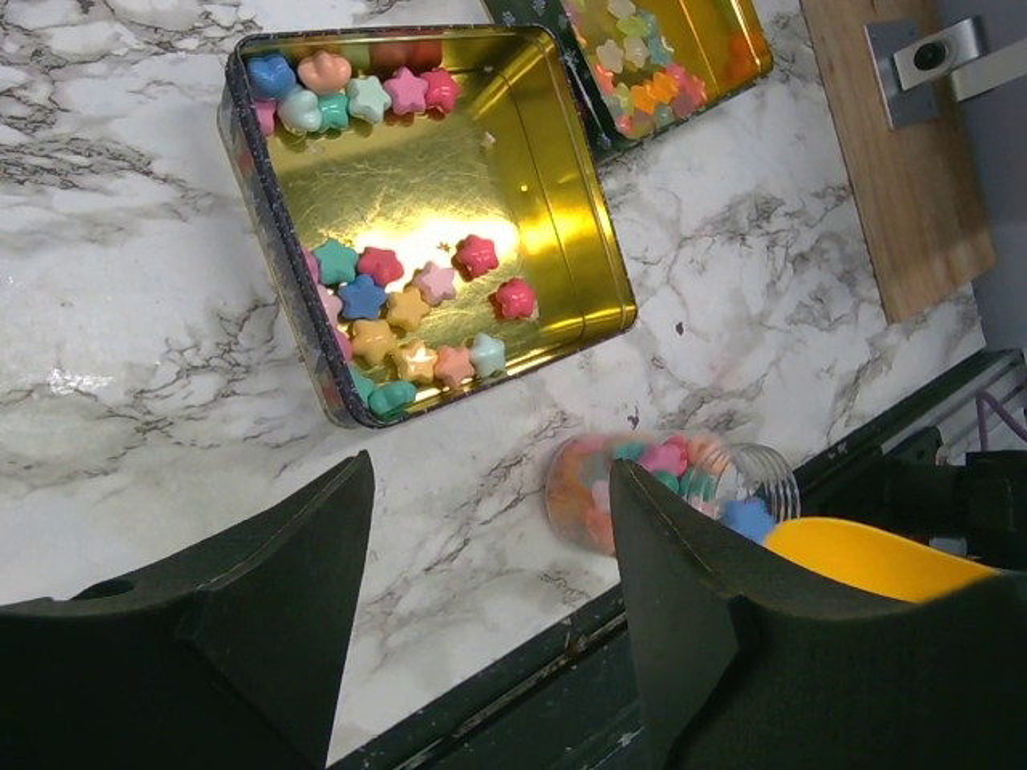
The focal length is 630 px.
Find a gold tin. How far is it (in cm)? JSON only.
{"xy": [501, 169], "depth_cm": 36.8}
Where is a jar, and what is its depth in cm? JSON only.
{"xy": [714, 472], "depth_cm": 30.0}
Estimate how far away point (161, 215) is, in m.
0.280
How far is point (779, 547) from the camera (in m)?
0.287
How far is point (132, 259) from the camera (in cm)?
27.3
